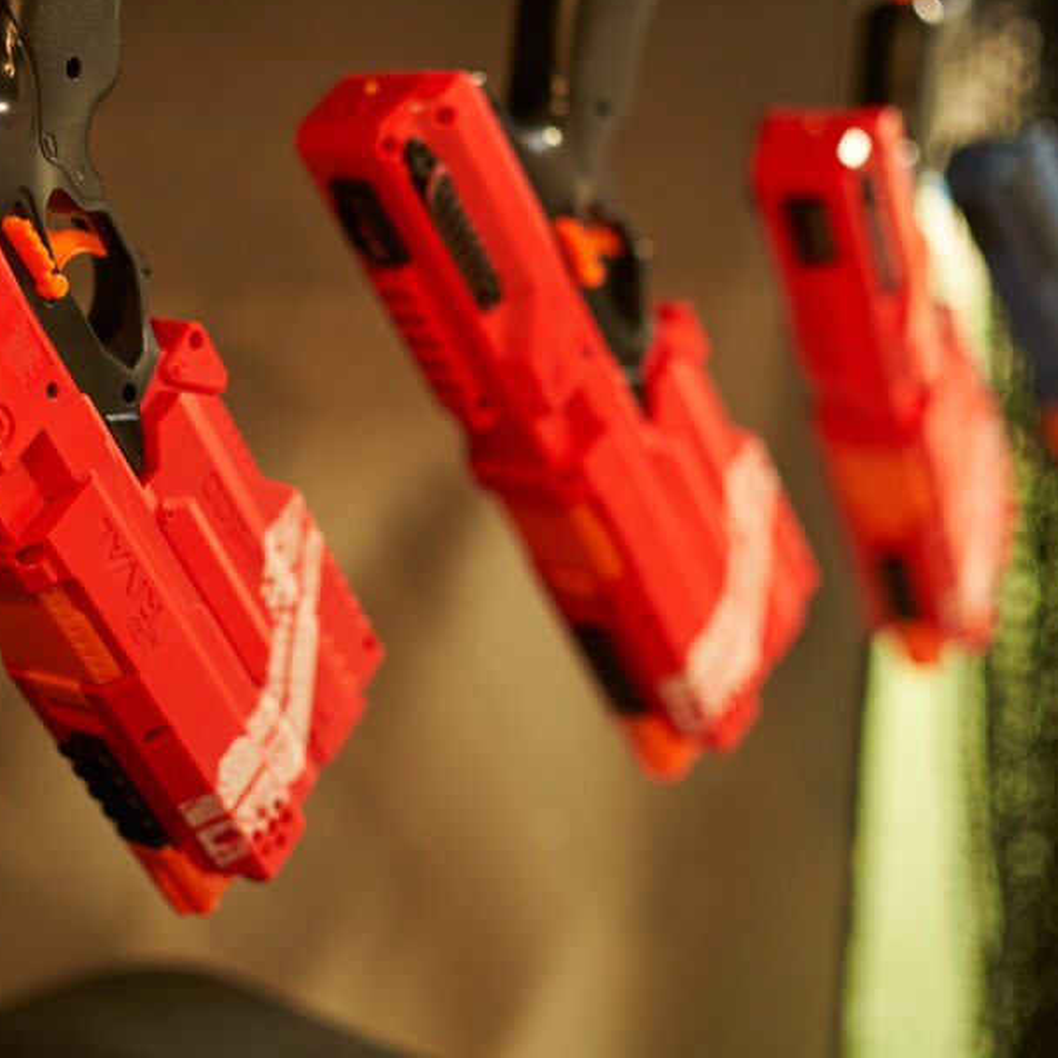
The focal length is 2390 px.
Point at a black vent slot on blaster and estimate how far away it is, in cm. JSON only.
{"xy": [452, 224], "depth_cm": 89.9}
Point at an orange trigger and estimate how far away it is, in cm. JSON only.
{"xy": [35, 257], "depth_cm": 78.3}
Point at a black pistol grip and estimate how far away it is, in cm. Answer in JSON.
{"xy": [54, 68], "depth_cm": 79.5}
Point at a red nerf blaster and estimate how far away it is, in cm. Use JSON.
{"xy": [575, 336], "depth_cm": 97.3}
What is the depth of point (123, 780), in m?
0.865
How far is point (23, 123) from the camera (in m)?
0.782
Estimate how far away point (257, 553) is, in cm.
88.9
